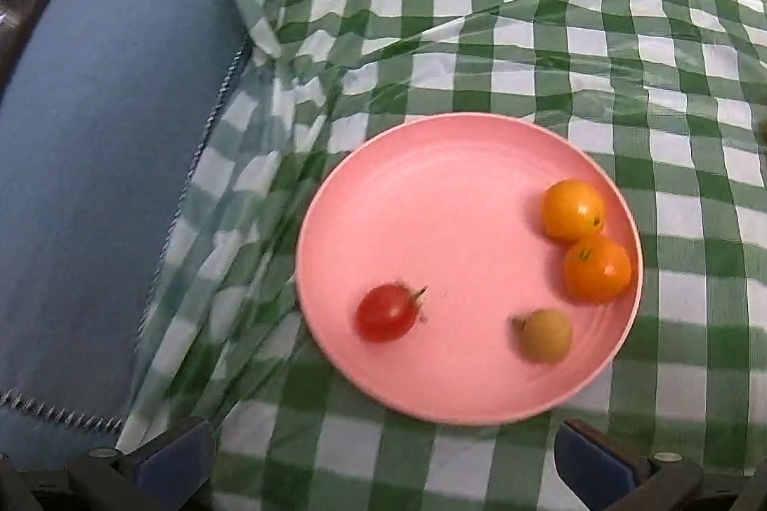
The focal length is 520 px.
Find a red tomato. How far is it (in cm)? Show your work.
Location: (386, 312)
Edge pixels: (356, 307), (418, 319)
Size in pixels = sqrt((418 - 356)^2 + (319 - 307)^2) = 63 px
True size ≈ 3.3 cm
Depth = focal length * true size / size in pixels = 520 * 3.3 / 63 = 27.2 cm
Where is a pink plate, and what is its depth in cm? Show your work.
Location: (444, 193)
Edge pixels: (295, 255), (641, 282)
Size in pixels = sqrt((641 - 295)^2 + (282 - 255)^2) = 347 px
True size ≈ 19.6 cm
Depth = focal length * true size / size in pixels = 520 * 19.6 / 347 = 29.4 cm
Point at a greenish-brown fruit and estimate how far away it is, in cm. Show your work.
Location: (544, 335)
Edge pixels: (545, 308), (545, 363)
Size in pixels = 363 - 308 = 55 px
True size ≈ 3.0 cm
Depth = focal length * true size / size in pixels = 520 * 3.0 / 55 = 28.4 cm
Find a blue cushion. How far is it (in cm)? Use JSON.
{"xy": [51, 179], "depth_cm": 21.9}
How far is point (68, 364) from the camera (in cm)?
21.8
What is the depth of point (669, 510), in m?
0.072
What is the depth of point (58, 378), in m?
0.211
